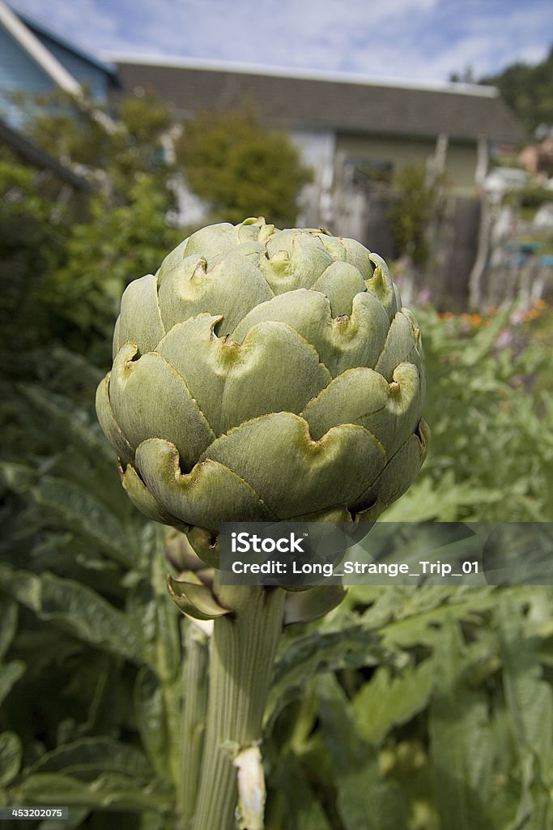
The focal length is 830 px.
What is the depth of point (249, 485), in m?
0.267
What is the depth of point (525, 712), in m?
0.305
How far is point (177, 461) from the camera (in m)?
0.268
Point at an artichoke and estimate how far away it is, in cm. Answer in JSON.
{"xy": [265, 382], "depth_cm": 26.6}
